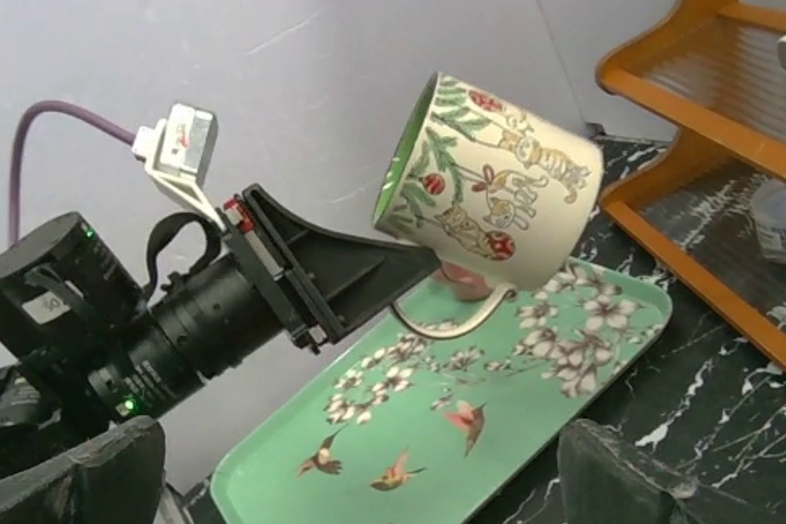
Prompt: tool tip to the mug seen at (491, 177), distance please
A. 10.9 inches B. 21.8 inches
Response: A

